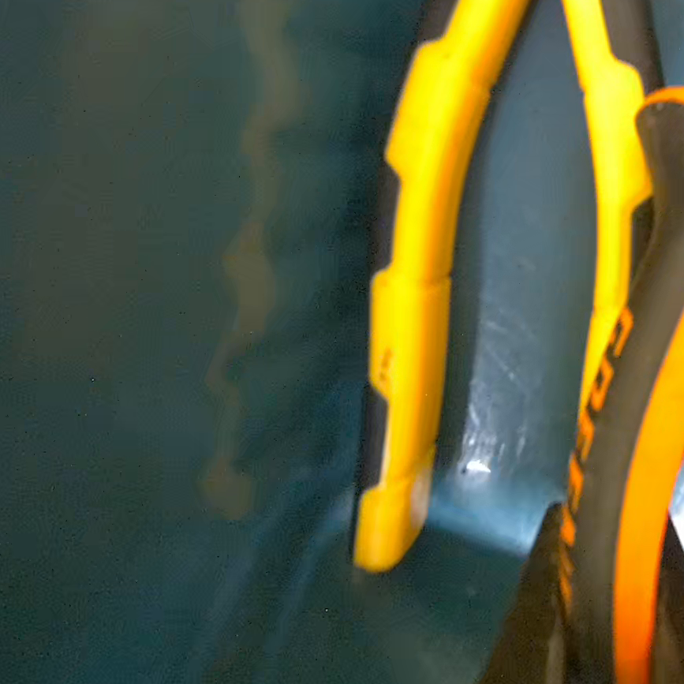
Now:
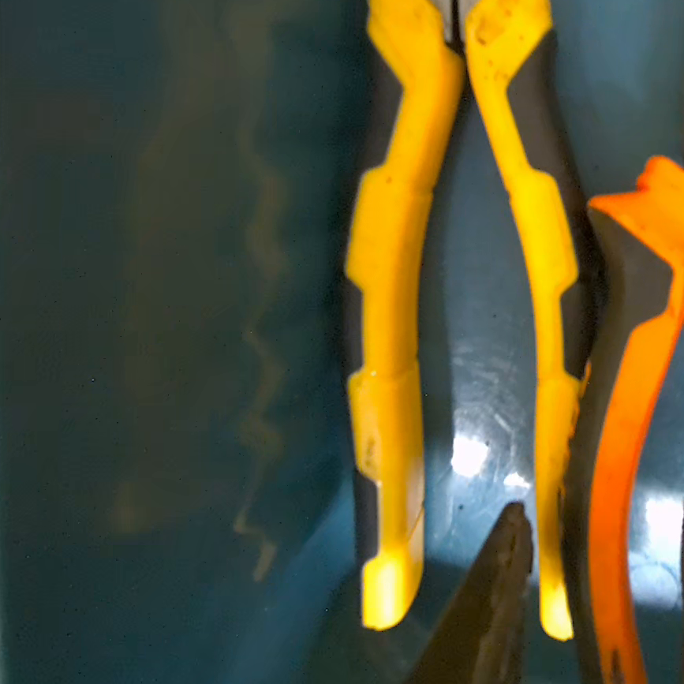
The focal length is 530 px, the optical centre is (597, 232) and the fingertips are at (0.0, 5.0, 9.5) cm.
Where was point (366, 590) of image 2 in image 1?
[362, 523]
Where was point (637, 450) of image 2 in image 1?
out of view
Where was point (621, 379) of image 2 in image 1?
[679, 337]
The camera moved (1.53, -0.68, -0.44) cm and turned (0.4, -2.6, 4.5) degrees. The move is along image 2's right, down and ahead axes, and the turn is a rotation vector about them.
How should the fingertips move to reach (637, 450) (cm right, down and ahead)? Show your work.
In image 1: out of view, so can't triangulate
Estimated depth ≈ 8.7 cm
Right of the camera ≈ 0.7 cm
Down from the camera ≈ 3.3 cm
Offset = (right, down, depth) - fingertips = (0.7, 3.3, 8.7) - (0.0, 5.0, 9.5) = (0.7, -1.7, -0.8) cm
If I closed now, would that point be between the fingertips? no
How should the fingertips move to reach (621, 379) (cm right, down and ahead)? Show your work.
In image 1: (679, 337)
Lens distortion: small
Without the rotation = (679, 337) rotated by (-0.4, 2.6, -4.5) degrees = (712, 334)
Disparity in x = 712 - 621 = 91 px
Pixels from centre = 712 - 597 = 115 px
Depth = (focal length * move right - pixels from centre * move ahead) / disparity = (530 * 1.53 - 115 * (-0.44)) / 91 = (810.9 - (-50.6)) / 91 = 861.5 / 91 = 9.5 cm
Right of the camera = (x - centre x) * depth / focal length = (621 - 597) * 9.5 / 530 = 0.4 cm
Down from the camera = (y - centre y) * depth / focal length = (379 - 232) * 9.5 / 530 = 2.6 cm
Offset = (right, down, depth) - fingertips = (0.4, 2.6, 9.5) - (0.0, 5.0, 9.5) = (0.4, -2.4, 0.0) cm
If I closed now, would that point be between the fingertips? no
